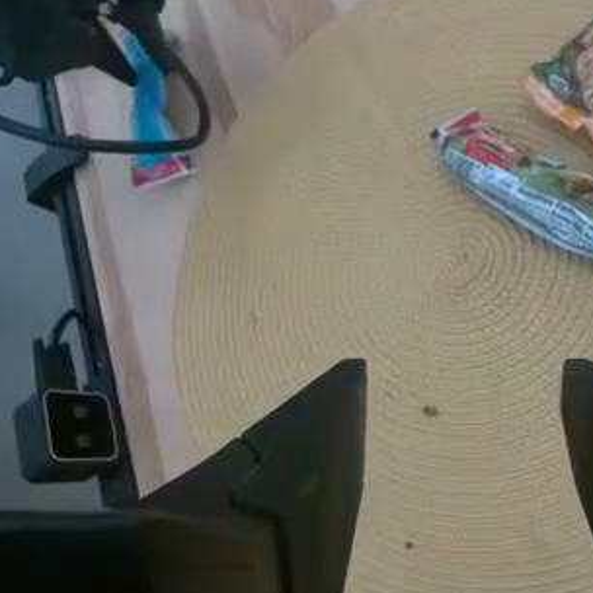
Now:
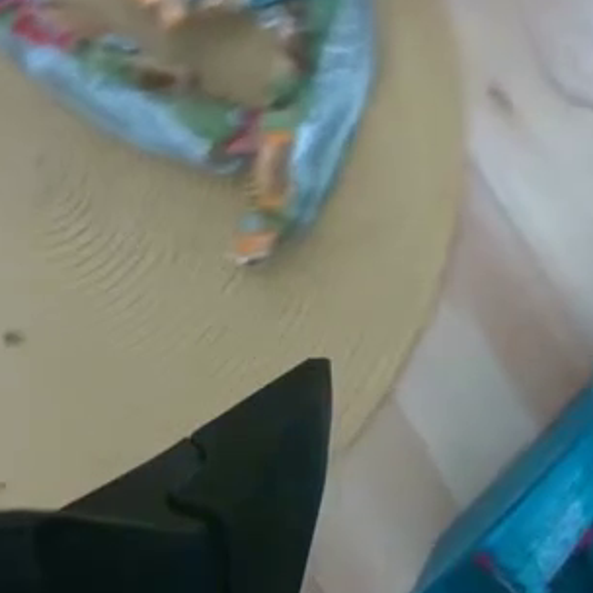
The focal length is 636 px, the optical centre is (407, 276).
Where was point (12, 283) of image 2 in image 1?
[436, 361]
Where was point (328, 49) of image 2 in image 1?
out of view
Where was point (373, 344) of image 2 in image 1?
out of view
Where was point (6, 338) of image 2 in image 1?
[425, 410]
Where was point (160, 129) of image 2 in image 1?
[590, 233]
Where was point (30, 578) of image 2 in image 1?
on the gripper
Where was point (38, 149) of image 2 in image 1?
[465, 248]
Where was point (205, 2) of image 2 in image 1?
out of view
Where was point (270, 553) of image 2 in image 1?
on the gripper
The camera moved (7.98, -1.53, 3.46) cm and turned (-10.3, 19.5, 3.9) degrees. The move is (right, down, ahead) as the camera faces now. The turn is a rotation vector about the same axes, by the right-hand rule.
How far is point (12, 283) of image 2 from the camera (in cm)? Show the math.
In image 1: (436, 361)
Lens distortion: small
Corrected for the turn = (436, 361) rotated by (10.3, -19.5, -3.9) degrees = (216, 252)
Shift in x = 216 - 12 = 204 px
Pixels from centre = 216 - 407 = -191 px
Depth = (focal length * move right - pixels from centre * move ahead) / shift = (636 * 7.98 - (-191) * 3.46) / 204 = (5075.28 - (-660.86)) / 204 = 5736.14 / 204 = 28.1 cm
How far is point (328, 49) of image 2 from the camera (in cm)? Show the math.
In image 1: out of view, so can't triangulate
Estimated depth ~ 25.2 cm
